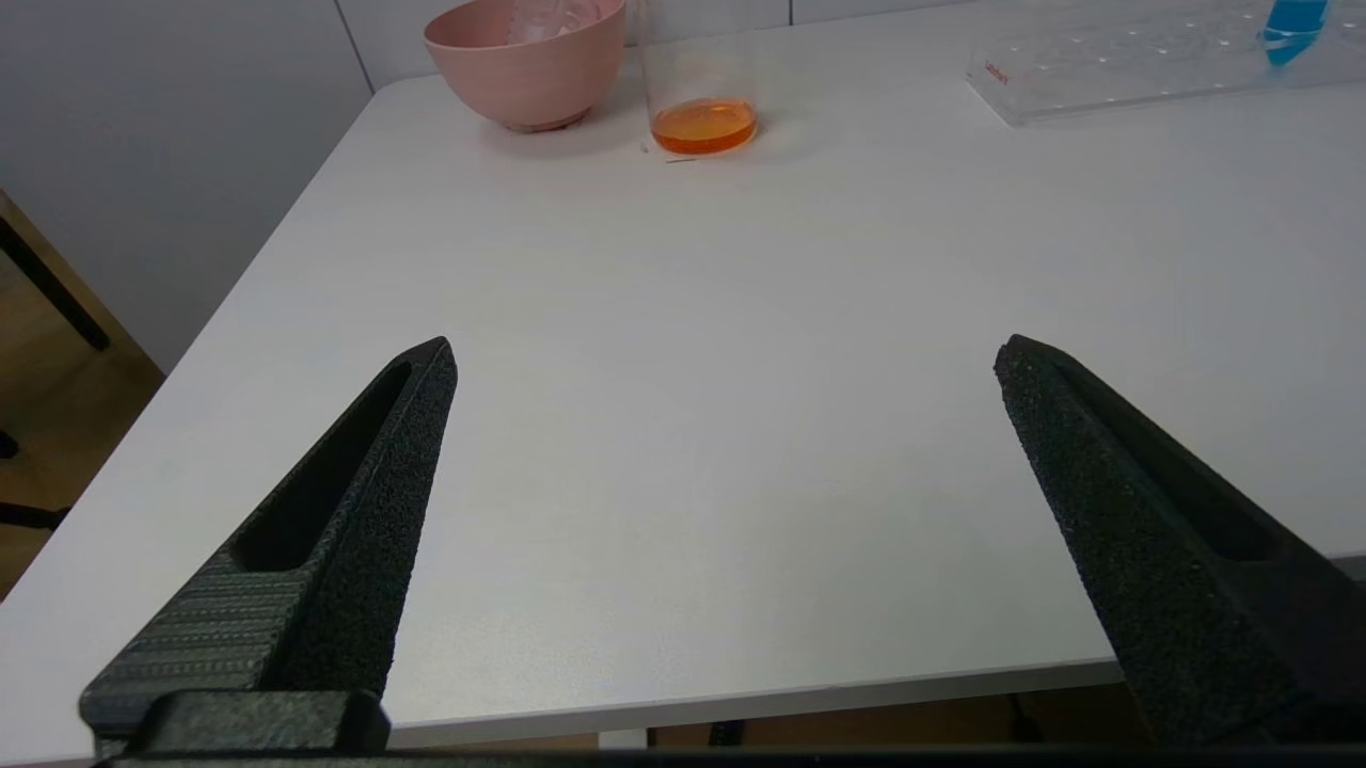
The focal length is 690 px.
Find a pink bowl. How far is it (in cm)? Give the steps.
Position in the image: (534, 83)
Edge pixels: (438, 66), (619, 66)
Span in pixels = 619 - 438 = 181 px
Actual span ≈ 12.6 cm
Depth = focal length · actual span / span in pixels = 690 · 12.6 / 181 = 48.0 cm
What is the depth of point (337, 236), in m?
0.442
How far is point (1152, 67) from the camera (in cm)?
42.4
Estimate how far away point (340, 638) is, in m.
0.077
